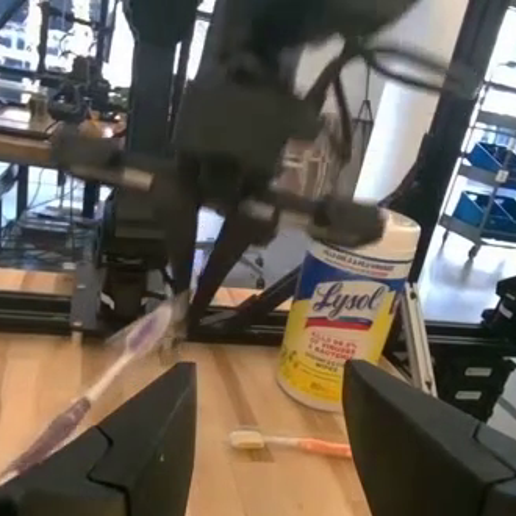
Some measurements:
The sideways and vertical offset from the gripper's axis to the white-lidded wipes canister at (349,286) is 11 cm right and 12 cm down.
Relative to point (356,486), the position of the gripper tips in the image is higher.
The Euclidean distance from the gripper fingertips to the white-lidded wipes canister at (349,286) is 40 cm.
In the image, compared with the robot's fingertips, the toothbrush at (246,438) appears lower.
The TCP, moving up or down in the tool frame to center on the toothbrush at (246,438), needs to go 24 cm down.
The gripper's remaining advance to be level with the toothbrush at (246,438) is 30 cm.
